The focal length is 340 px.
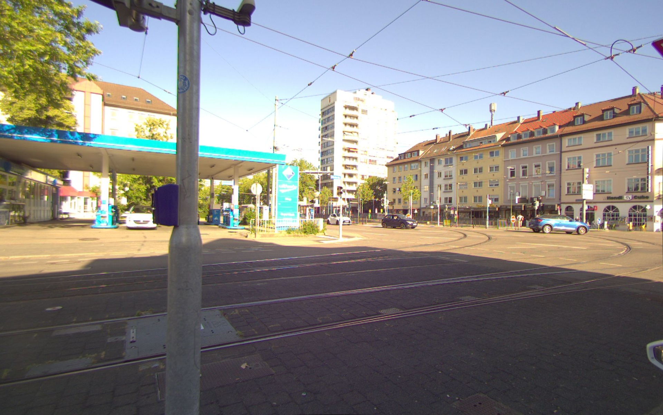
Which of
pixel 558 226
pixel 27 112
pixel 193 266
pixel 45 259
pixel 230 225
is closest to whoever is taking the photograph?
pixel 193 266

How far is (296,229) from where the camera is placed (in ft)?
62.9

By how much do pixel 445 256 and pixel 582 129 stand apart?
5561 cm

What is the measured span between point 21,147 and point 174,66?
2654cm

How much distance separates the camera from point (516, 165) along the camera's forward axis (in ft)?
200

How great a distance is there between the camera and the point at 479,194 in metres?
67.4

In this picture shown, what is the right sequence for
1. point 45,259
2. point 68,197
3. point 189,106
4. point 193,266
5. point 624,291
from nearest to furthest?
point 189,106, point 624,291, point 193,266, point 45,259, point 68,197

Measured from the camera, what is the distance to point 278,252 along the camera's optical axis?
11043 millimetres

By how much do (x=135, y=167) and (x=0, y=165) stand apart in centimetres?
965

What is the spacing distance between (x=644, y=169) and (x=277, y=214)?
51.6 metres

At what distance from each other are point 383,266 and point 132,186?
50.8 meters

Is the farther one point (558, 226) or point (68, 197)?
point (68, 197)

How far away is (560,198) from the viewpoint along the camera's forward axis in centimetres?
5465

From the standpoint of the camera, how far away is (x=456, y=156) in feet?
237

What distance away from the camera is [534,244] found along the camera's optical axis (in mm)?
14509

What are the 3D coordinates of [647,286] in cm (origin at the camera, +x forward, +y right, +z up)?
(663, 612, -143)

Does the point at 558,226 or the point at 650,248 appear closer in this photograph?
the point at 650,248

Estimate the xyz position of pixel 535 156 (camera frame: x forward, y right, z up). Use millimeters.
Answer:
(58137, 34440, 8841)

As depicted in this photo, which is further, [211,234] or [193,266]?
[211,234]

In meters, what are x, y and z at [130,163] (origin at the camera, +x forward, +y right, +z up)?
(27.20, -16.26, 3.59)

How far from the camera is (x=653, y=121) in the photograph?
1768 inches

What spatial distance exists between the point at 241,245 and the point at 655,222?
5548cm

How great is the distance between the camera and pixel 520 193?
60468mm
